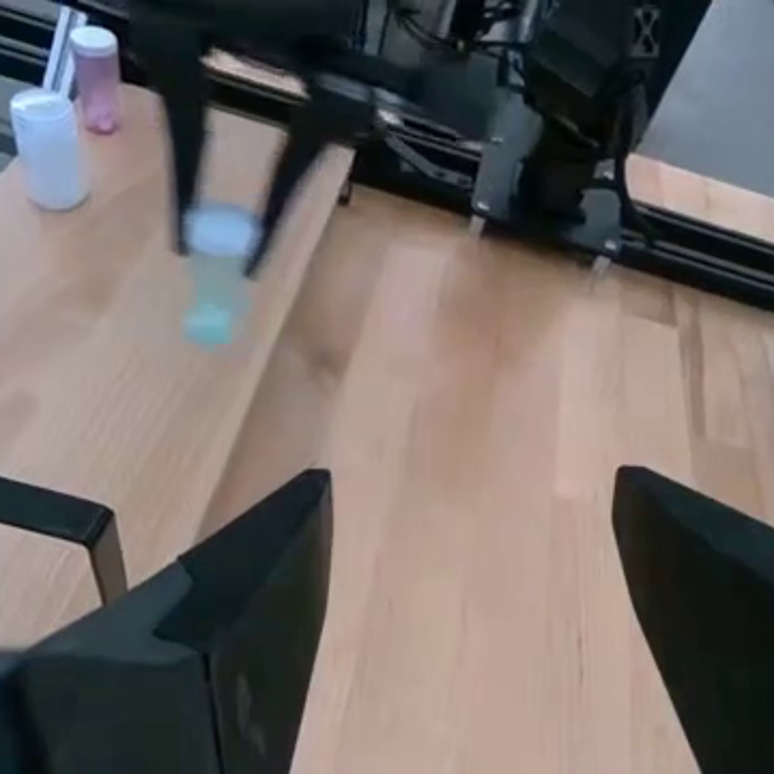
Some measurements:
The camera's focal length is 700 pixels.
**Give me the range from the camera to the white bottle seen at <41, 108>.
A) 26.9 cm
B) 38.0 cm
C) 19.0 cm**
B

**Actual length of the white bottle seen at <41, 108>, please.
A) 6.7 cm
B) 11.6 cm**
A

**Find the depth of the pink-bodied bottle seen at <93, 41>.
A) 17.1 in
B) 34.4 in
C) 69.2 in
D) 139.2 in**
A

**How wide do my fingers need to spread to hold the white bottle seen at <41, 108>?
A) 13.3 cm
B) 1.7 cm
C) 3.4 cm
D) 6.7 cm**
C

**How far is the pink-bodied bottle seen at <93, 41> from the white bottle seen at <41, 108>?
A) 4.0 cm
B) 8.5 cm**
B

